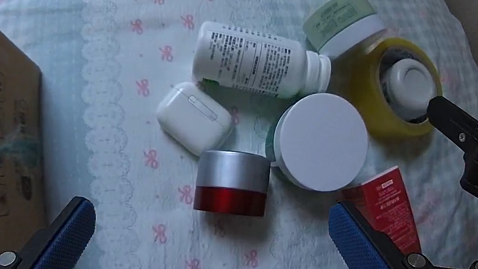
(1) If the picture were rotated 90 degrees to the left, would the red packet seen at (381, 198) sit above or below the white bottle seen at (239, 58)?
Solution: above
(2) If the red packet seen at (381, 198) were turned to face toward the white bottle seen at (239, 58), which way would it face in the image, left or right?
Solution: left
